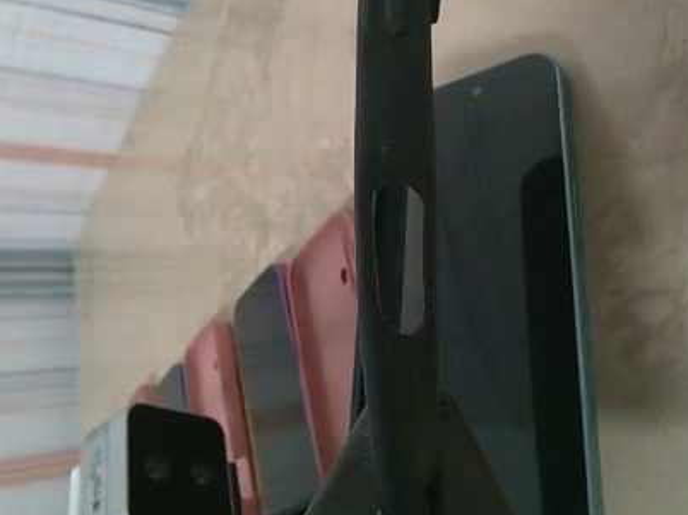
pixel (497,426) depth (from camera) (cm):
22
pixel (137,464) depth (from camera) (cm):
22
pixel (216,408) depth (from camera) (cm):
44
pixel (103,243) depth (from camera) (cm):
78
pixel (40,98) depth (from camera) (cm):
63
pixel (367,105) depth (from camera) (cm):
8
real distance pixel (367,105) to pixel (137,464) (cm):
17
